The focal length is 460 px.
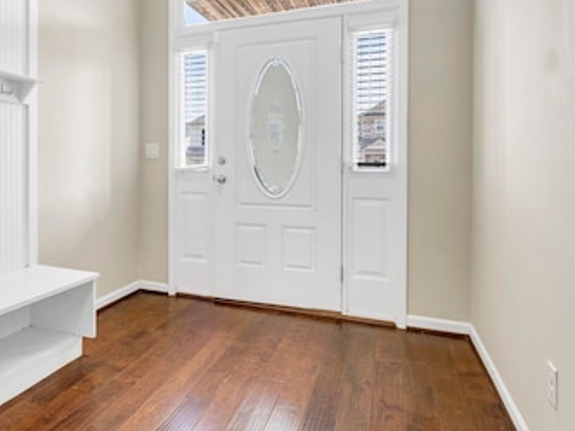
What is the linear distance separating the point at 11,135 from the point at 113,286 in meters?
1.47

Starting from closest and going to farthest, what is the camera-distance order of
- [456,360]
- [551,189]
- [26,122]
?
[551,189]
[26,122]
[456,360]

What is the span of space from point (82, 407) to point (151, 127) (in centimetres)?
227

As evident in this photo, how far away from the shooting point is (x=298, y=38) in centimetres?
327

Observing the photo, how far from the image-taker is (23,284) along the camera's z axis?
2.16 meters

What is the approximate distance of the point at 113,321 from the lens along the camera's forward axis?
3.03 m

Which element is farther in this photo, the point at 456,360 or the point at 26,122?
the point at 456,360

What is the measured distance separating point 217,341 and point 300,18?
7.41ft

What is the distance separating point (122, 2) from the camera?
10.7 ft

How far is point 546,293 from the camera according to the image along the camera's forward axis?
1.83 m

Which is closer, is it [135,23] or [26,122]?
[26,122]

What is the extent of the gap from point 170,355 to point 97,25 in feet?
7.50

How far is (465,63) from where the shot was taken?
10.1ft

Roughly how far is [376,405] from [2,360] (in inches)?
68.2

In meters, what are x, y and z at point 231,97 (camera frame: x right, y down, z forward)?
(-0.44, -0.90, 3.43)

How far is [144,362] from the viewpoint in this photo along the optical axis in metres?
2.47

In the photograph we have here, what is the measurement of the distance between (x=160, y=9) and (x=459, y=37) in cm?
219

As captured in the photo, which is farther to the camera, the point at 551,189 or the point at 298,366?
the point at 298,366

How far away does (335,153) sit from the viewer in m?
3.29

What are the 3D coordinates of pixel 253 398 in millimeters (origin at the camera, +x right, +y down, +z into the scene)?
(-181, 832, 2225)

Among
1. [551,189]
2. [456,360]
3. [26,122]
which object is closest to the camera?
[551,189]

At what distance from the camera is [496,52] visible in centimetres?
249

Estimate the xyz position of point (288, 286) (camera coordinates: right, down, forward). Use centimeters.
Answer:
(-3, 50, 349)
